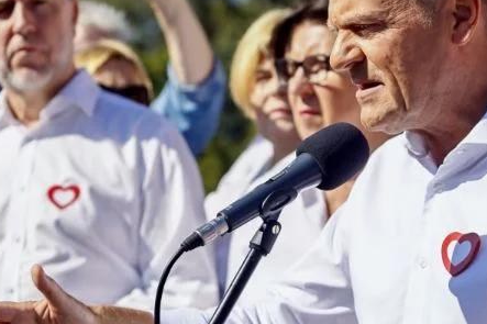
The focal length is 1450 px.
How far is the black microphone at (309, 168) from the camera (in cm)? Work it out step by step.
Opposite edges: (181, 247), (370, 152)
Real size across the view ≈ 45.0 cm
Size in the image = √((370 - 181)² + (247 - 152)²) = 212 px
Depth = focal length × real size / size in the image = 1450 × 45.0 / 212 = 307.8 cm
